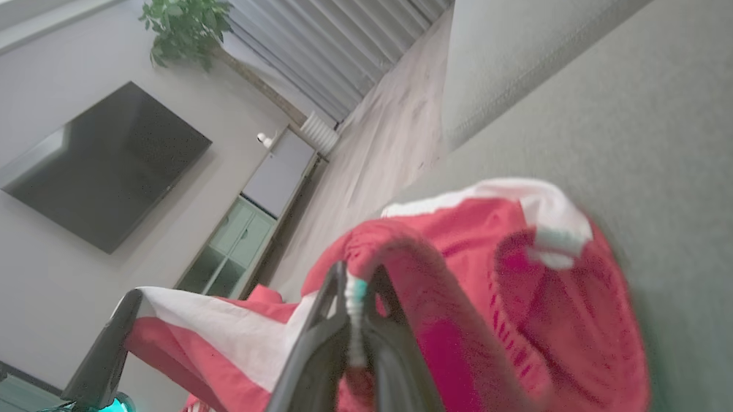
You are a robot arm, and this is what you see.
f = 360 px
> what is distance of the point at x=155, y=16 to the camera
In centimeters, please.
Roughly 298.9 cm.
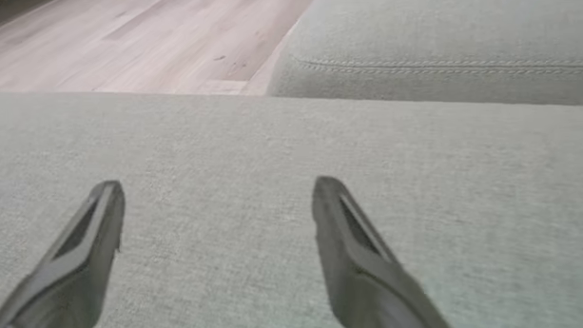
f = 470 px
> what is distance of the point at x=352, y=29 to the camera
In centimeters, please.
Roughly 48.4 cm.
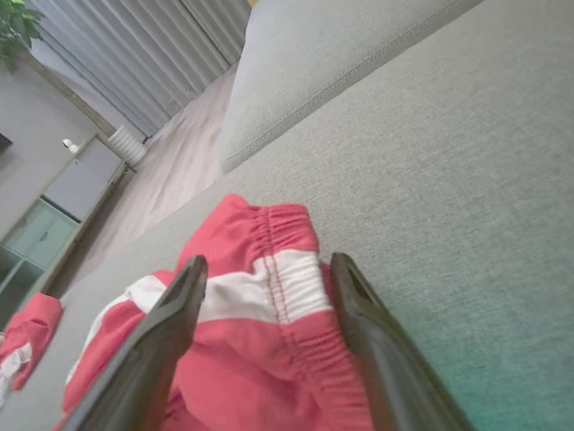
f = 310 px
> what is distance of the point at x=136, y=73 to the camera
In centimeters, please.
Roughly 342.8 cm.
